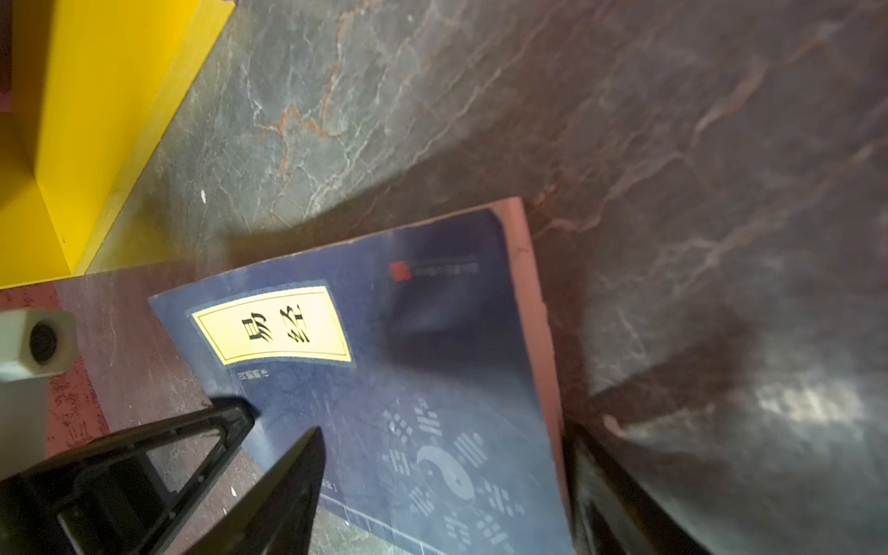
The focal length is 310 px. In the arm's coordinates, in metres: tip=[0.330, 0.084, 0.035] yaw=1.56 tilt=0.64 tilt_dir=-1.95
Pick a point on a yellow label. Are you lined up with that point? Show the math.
Yellow label: pixel (273, 324)
Spot straight below the gripper: (447, 433)
Error right in the image ≈ -0.084 m
Error up in the image ≈ 0.017 m
Image right, in the arm's axes = (cos(yaw), sin(yaw)) = (cos(1.56), sin(1.56)) = (0.011, 1.000)
Image up, in the arm's axes = (-sin(yaw), cos(yaw)) = (-1.000, 0.011)
Move = error right × image right + error up × image up = -0.084 × (0.011, 1.000) + 0.017 × (-1.000, 0.011) = (-0.018, -0.084) m
New position = tip + move = (0.330, 0.084) + (-0.018, -0.084) = (0.312, 0.000) m
Distance to move = √((-0.018)² + (-0.084)²) = 0.086 m
Lined up (within 0.02 m)? 0.086 ≥ 0.02, so no
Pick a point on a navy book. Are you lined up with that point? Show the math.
Navy book: pixel (384, 338)
Spot straight below the gripper: (447, 433)
Error right in the image ≈ -0.023 m
Error up in the image ≈ 0.026 m
Image right, in the arm's axes = (cos(yaw), sin(yaw)) = (cos(1.56), sin(1.56)) = (0.011, 1.000)
Image up, in the arm's axes = (-sin(yaw), cos(yaw)) = (-1.000, 0.011)
Move = error right × image right + error up × image up = -0.023 × (0.011, 1.000) + 0.026 × (-1.000, 0.011) = (-0.026, -0.023) m
New position = tip + move = (0.330, 0.084) + (-0.026, -0.023) = (0.304, 0.061) m
Distance to move = √((-0.026)² + (-0.023)²) = 0.035 m
Lined up (within 0.02 m)? 0.035 ≥ 0.02, so no
